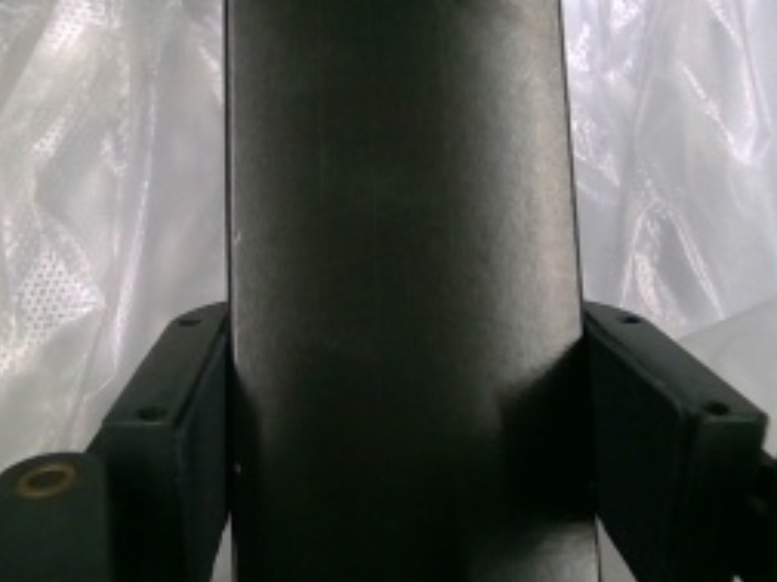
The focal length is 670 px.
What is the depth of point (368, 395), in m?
0.086
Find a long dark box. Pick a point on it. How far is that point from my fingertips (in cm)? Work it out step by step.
Where the fingertips would meet: at (399, 356), depth ≈ 11.2 cm
Long dark box: at (408, 420), depth ≈ 8.6 cm
Ahead = object depth − fingertip depth = 8.6 − 11.2 = -2.6 cm
Right of the fingertips ≈ -0.1 cm
Down from the fingertips ≈ 0.6 cm
Distance = √(ahead² + right² + down²) = √((-2.6)² + (-0.1)² + 0.6²) = 2.7 cm
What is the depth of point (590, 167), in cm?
15.1
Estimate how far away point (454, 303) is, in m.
0.088
